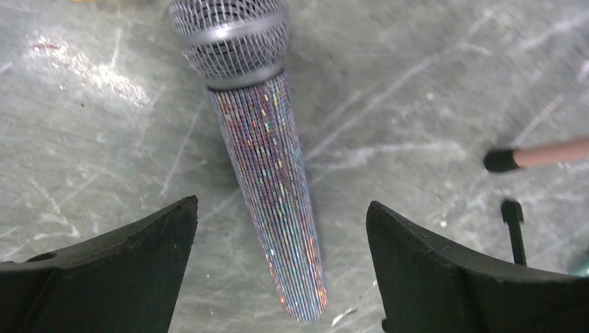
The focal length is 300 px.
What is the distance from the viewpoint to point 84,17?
0.451ft

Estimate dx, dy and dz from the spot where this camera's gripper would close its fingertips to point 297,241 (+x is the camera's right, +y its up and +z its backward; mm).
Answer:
(8, -28, -36)

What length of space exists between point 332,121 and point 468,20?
0.342 ft

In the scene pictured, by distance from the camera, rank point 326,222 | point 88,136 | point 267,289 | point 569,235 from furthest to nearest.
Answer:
1. point 569,235
2. point 267,289
3. point 326,222
4. point 88,136

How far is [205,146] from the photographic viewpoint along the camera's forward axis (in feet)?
0.596

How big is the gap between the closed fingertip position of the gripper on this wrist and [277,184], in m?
0.013

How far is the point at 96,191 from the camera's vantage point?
0.178 meters

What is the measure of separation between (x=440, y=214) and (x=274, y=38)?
220 millimetres

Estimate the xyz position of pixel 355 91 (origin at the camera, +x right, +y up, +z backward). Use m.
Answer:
(0.039, 0.048, -0.189)

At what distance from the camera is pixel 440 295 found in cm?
7.3

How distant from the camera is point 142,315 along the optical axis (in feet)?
0.312

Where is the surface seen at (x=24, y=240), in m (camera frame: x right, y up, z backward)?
(-0.165, -0.044, -0.182)

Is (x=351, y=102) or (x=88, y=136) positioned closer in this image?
(x=88, y=136)

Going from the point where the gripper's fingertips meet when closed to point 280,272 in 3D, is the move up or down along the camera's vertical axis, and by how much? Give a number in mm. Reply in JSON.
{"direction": "down", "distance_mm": 52}

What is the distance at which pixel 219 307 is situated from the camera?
0.252 meters

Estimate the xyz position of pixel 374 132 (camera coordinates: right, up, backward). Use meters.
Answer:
(0.056, 0.025, -0.206)

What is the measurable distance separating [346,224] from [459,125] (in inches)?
4.47

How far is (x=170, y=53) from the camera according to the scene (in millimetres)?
153

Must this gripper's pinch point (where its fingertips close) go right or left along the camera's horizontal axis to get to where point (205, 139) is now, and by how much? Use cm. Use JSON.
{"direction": "left", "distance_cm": 4.7}

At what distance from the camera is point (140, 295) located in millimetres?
93

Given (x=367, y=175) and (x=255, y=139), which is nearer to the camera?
(x=255, y=139)

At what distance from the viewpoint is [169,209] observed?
0.121 metres

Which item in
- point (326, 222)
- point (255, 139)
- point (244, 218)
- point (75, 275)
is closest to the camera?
point (75, 275)

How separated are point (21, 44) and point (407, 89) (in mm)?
209

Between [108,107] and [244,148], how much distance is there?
3.11 inches

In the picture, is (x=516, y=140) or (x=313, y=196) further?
(x=516, y=140)

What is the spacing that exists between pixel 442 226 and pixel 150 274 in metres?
0.252
